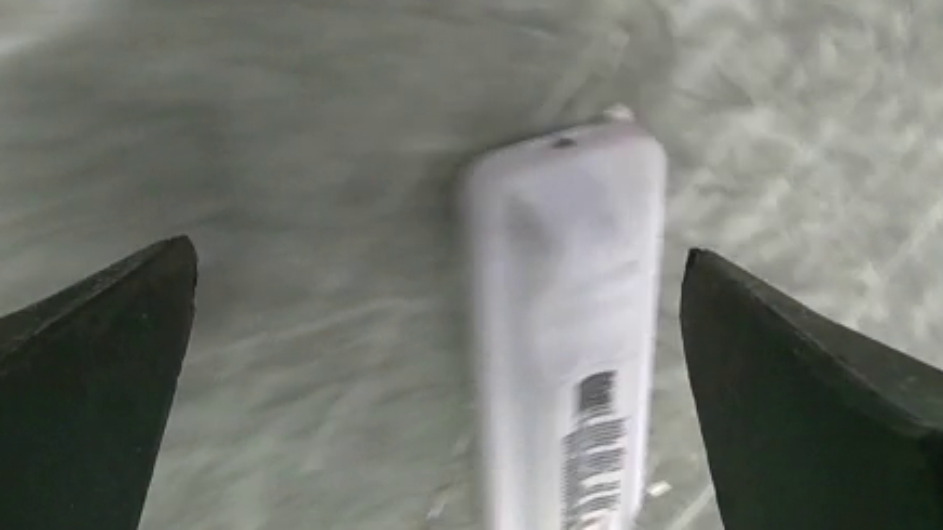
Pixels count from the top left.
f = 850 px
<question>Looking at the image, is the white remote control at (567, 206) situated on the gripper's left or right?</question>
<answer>right</answer>
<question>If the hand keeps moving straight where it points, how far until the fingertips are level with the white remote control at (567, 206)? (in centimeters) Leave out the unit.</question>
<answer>2.9</answer>
